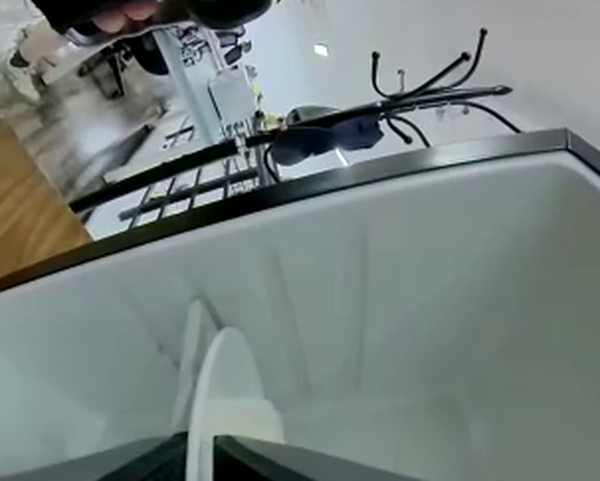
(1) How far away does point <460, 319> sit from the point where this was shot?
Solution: Approximately 18.6 cm.
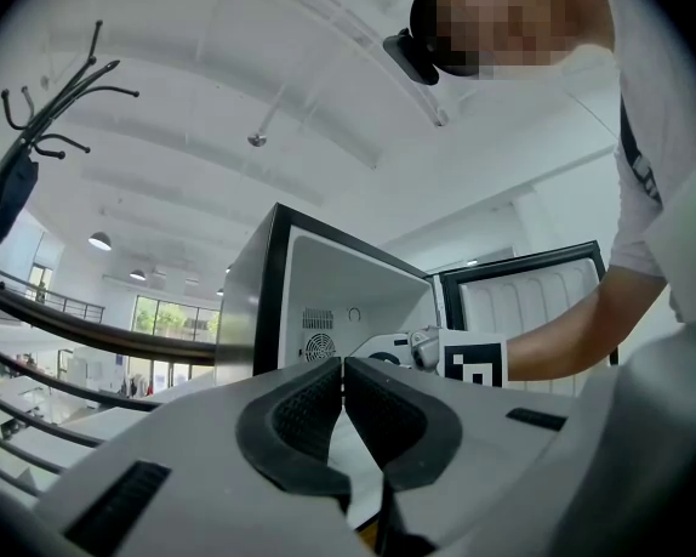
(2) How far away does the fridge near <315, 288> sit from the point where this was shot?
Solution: Approximately 36.7 cm.
